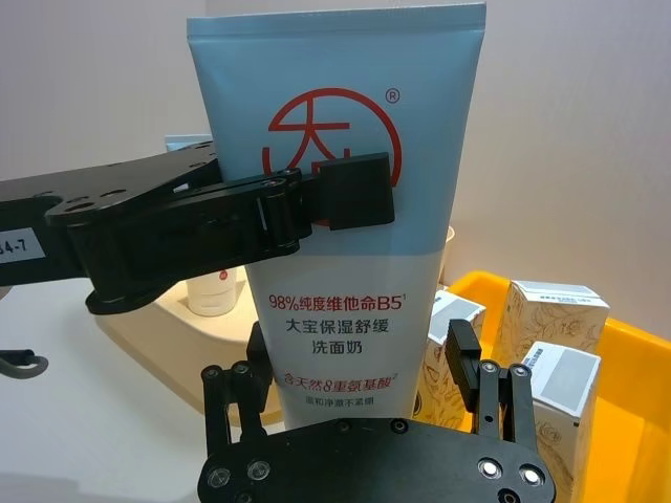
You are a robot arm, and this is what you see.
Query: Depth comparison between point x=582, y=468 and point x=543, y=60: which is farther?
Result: point x=543, y=60
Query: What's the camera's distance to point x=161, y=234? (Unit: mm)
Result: 96 mm
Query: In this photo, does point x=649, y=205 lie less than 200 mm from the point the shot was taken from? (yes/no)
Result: no
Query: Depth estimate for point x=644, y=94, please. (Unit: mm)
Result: 352 mm
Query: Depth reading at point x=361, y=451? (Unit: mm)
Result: 113 mm
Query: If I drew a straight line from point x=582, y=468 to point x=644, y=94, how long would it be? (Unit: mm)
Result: 317 mm
